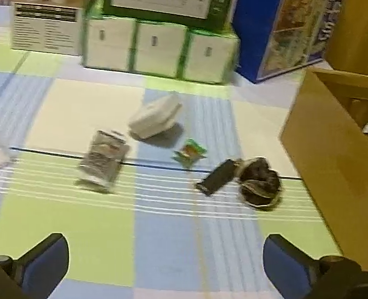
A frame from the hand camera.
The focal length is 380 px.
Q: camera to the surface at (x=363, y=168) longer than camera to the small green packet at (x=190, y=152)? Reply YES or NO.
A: NO
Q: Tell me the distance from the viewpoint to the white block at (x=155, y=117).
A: 46.8 cm
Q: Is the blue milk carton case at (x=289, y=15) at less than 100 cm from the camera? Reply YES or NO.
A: YES
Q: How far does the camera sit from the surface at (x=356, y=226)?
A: 39.5 cm
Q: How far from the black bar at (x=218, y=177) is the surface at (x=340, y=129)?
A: 16.3 cm
